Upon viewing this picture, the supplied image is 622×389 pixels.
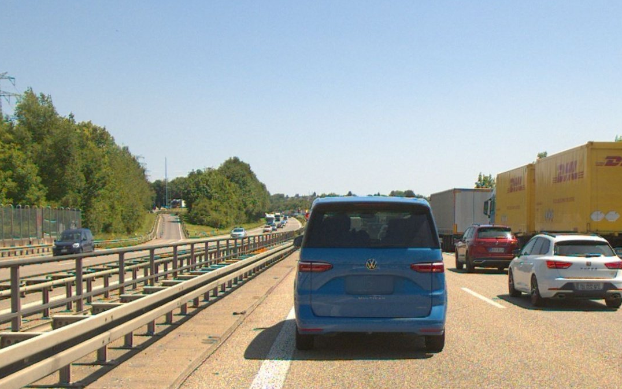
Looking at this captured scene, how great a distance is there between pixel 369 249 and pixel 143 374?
303 centimetres

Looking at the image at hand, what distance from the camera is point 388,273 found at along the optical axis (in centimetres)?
1079

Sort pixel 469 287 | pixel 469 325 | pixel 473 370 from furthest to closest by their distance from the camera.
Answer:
pixel 469 287, pixel 469 325, pixel 473 370

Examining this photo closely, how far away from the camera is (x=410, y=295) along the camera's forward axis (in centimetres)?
1079

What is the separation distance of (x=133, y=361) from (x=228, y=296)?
30.2ft

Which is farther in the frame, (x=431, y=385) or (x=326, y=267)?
(x=326, y=267)

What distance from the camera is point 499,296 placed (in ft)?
67.0

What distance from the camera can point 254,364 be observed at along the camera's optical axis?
1037 cm

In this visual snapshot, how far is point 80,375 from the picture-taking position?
8931mm

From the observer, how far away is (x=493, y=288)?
2333 cm

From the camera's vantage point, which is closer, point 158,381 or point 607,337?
point 158,381

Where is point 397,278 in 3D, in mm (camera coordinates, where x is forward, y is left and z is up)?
(10655, -990, -921)

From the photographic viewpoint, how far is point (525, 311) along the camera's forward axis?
16.7 meters

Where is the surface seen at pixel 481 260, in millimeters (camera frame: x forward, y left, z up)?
(31511, -5802, -2163)

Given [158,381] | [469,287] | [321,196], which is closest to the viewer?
[158,381]

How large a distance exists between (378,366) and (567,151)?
22.0 meters

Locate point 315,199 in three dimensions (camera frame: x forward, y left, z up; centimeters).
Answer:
(1154, -6, -6)

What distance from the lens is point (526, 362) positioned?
10451 millimetres

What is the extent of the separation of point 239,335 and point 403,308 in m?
3.12

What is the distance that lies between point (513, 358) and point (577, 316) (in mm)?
5724

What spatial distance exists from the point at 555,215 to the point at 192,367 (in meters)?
24.5

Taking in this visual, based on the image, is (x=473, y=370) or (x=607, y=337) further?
(x=607, y=337)

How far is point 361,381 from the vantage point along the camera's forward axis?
914 cm
